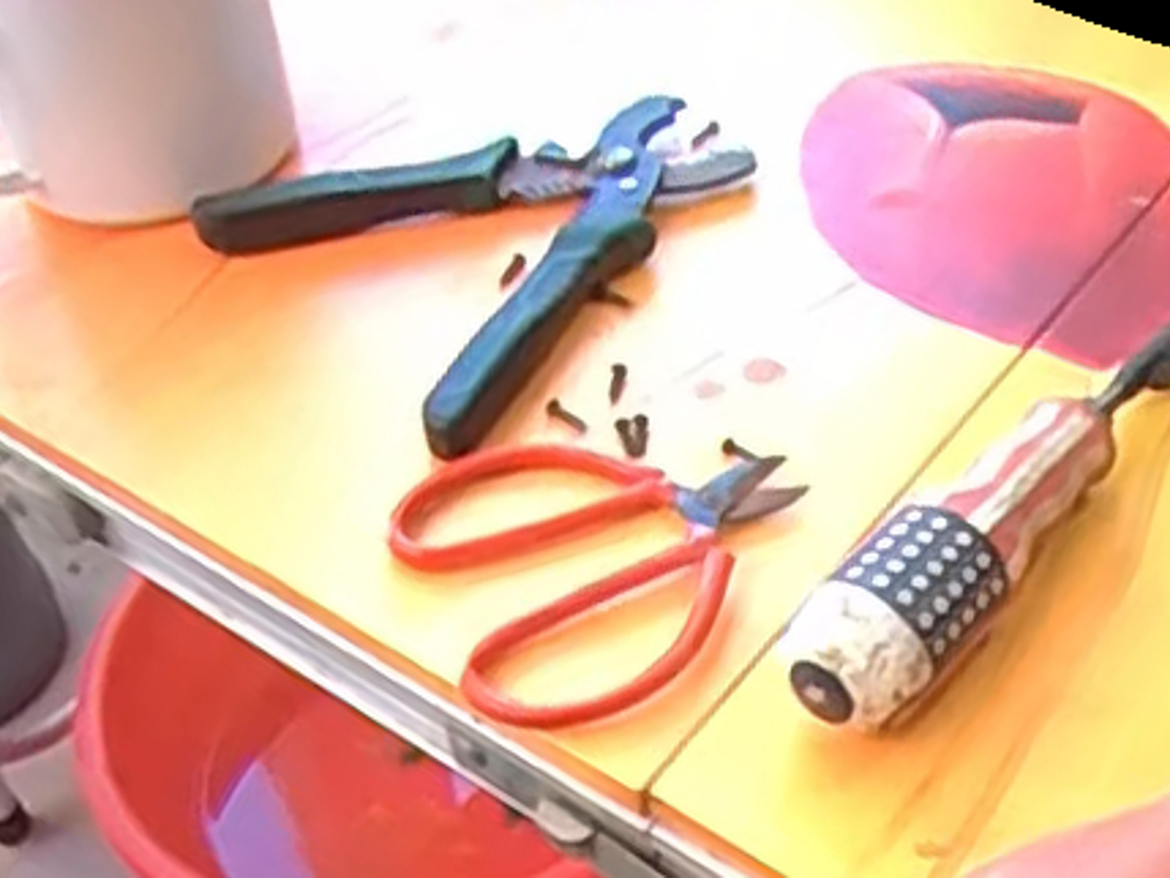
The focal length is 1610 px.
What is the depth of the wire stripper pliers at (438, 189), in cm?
49.9
